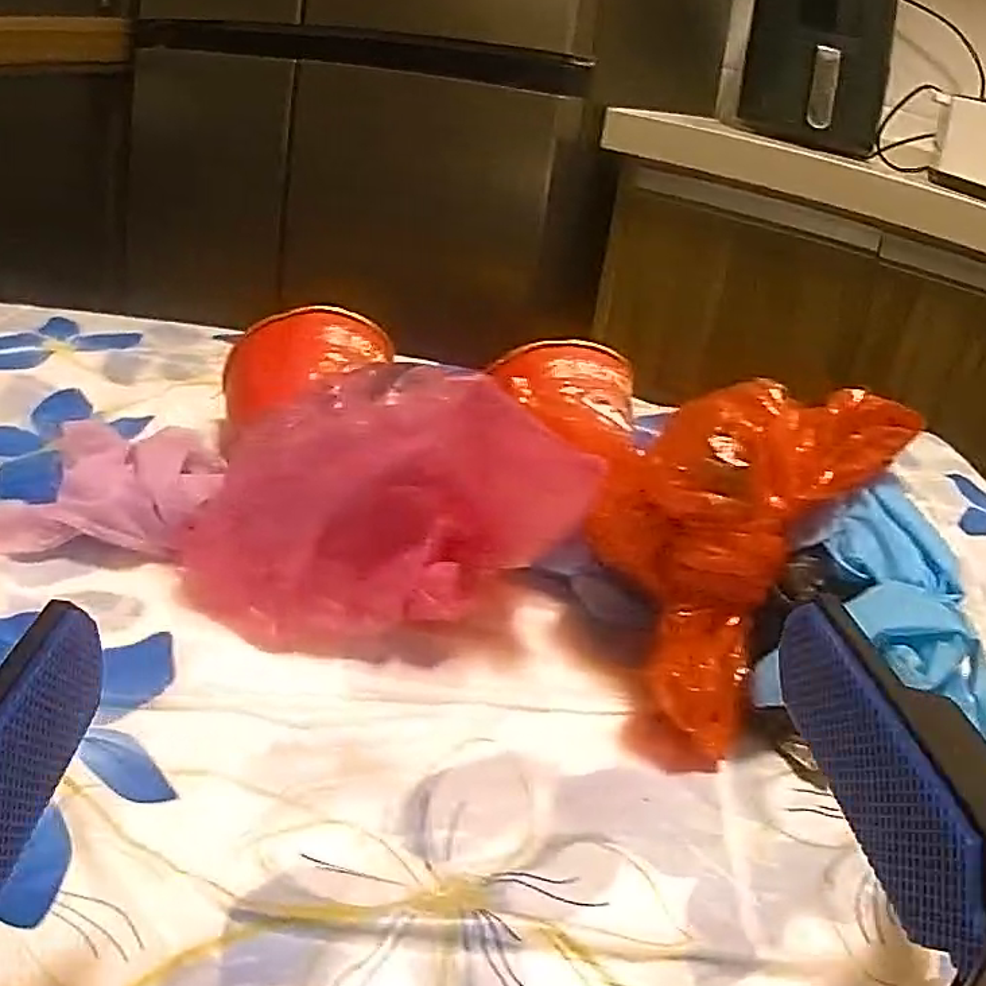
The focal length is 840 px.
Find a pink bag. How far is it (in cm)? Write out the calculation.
Location: (373, 503)
Edge pixels: (293, 402), (464, 616)
Apparent size = sqrt((464 - 293)^2 + (616 - 402)^2) = 274 px
True size: about 8.3 cm
Depth = focal length * true size / apparent size = 840 * 8.3 / 274 = 25.4 cm
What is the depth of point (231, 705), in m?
0.222
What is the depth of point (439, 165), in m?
0.900
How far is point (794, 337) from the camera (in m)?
0.877
